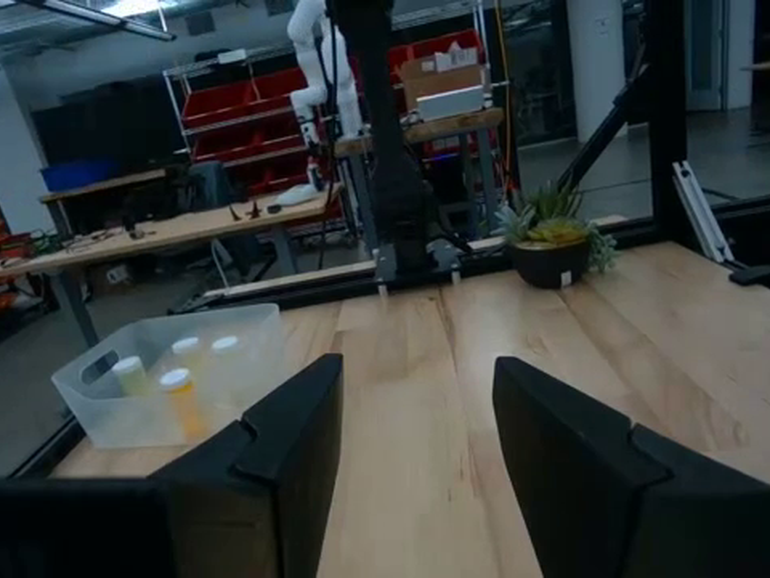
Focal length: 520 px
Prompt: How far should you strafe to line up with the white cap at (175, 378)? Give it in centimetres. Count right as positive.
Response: -19.5

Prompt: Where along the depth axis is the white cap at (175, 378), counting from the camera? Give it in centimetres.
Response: 46.3

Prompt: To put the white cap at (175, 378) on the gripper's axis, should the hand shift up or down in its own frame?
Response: down

